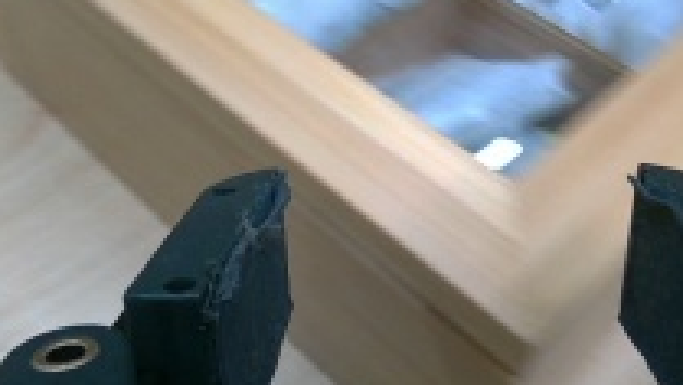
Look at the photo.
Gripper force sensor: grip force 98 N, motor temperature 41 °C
Query: Depth estimate for the spot at pixel (276,27), please. Give it in metres.
Result: I'd say 0.154 meters.
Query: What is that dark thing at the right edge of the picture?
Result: It's one of the gripper's fingers.
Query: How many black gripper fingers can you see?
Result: There are two black gripper fingers in view.
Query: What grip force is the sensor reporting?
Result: The sensor reports a grip force of 98 N.
Query: Is the box at (210,128) more in the foreground than the spot at pixel (60,79)? Yes or no?
Result: Yes.
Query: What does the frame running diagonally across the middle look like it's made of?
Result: Light-coloured wood
